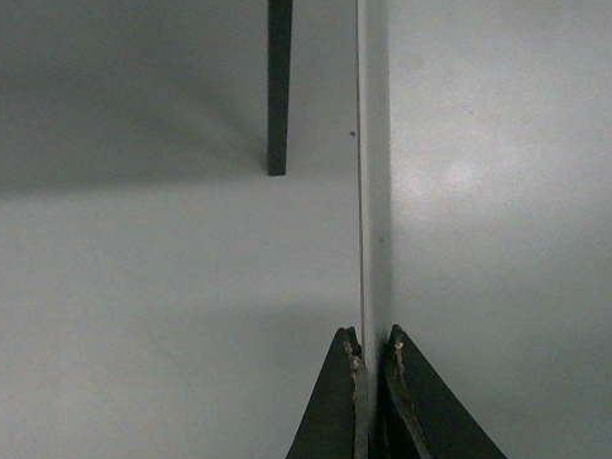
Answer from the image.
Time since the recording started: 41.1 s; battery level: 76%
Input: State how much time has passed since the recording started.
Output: 41.1 s have passed since the recording started.
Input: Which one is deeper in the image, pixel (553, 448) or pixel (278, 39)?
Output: pixel (278, 39)
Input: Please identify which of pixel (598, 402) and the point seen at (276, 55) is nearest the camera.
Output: pixel (598, 402)
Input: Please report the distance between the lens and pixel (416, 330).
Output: 0.109 m
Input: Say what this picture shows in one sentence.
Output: It shows a gripper's two pointed jaws at a long pale vertical strip, with plain grey surfaces around it and a dark bar at the top.
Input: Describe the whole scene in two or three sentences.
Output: Two dark, pointed gripper jaws with worn edges reach in from the bottom of the view, on either side of a long, pale vertical strip. Plain grey surfaces fill the rest of the view, with a soft shadow on the left and a faint shine on the right. A narrow dark bar comes down from the top edge.
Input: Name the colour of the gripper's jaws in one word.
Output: Black
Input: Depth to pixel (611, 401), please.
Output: 0.107 m
